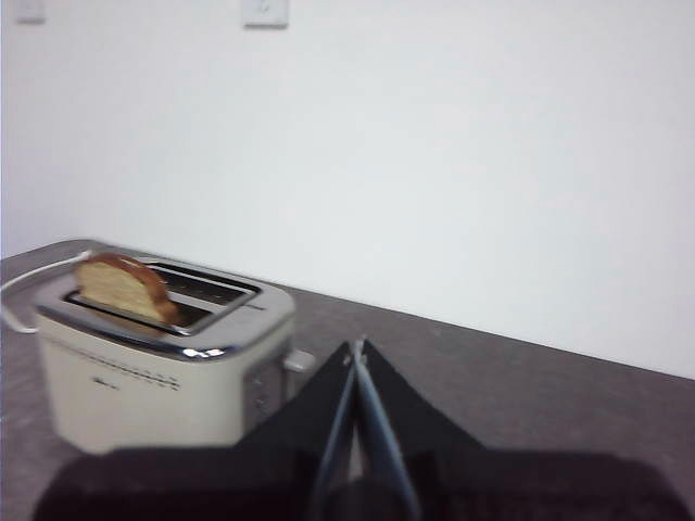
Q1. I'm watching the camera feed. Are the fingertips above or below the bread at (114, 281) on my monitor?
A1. below

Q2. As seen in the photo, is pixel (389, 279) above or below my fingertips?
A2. above

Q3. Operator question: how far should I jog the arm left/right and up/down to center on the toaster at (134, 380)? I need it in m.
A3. left: 0.198 m; down: 0.187 m

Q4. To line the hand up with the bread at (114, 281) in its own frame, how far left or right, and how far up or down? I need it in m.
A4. left: 0.226 m; down: 0.114 m

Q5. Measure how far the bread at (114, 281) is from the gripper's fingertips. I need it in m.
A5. 0.406 m

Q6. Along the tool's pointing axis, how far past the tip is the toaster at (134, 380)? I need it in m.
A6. 0.265 m

